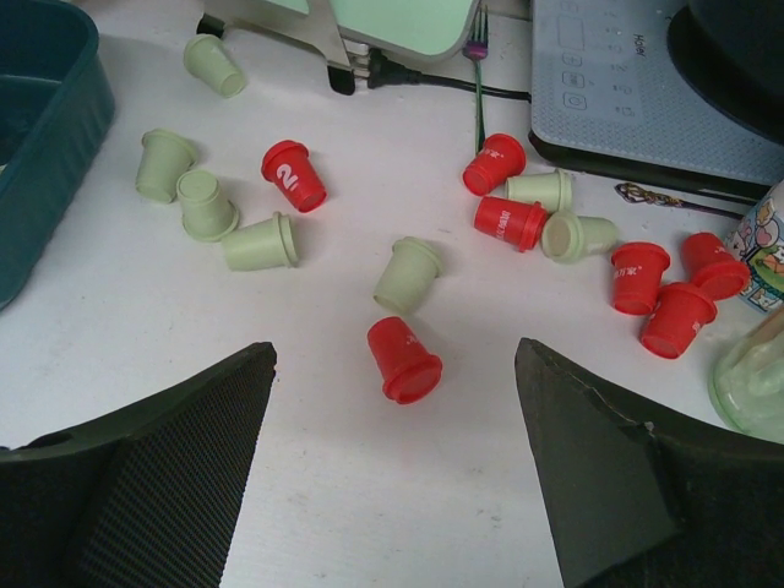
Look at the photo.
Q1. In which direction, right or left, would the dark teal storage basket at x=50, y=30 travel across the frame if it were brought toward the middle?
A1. Right

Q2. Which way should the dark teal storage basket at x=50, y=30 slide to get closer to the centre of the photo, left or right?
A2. Right

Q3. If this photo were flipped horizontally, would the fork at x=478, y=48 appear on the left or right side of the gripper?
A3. Left

